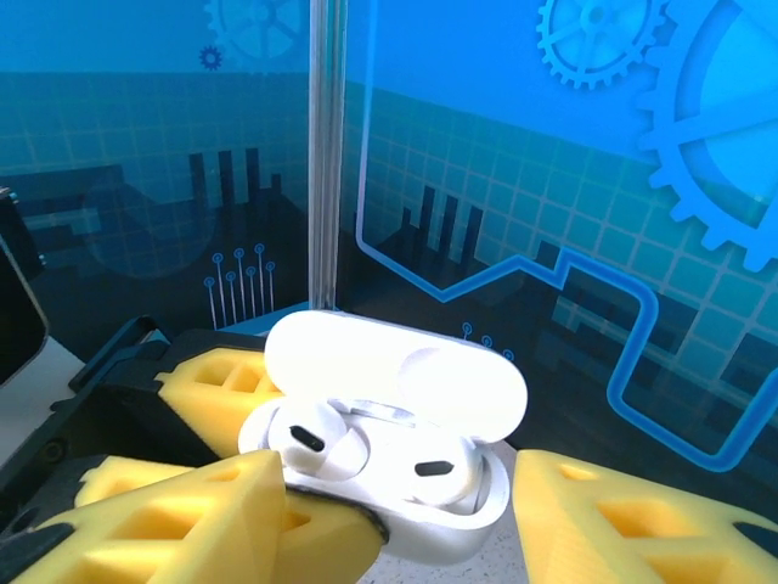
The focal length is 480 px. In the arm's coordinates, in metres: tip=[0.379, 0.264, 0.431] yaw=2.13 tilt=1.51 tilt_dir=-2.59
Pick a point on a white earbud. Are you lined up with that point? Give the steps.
White earbud: pixel (314, 443)
Where the gripper would land if it went straight down: (394, 493)
Offset right in the picture ≈ -0.017 m
Offset up in the picture ≈ 0.006 m
Picture right, in the arm's axes = (cos(yaw), sin(yaw)) = (cos(2.13), sin(2.13)) = (-0.531, 0.848)
Picture up, in the arm's axes = (-sin(yaw), cos(yaw)) = (-0.848, -0.531)
Move = offset right × picture right + offset up × picture up = -0.017 × (-0.531, 0.848) + 0.006 × (-0.848, -0.531) = (0.004, -0.018) m
Goal = tip + move = (0.379, 0.264) + (0.004, -0.018) = (0.383, 0.246) m
Length of the move = √(0.004² + (-0.018)²) = 0.018 m
Lined up (within 0.02 m)? 0.018 < 0.02, so yes
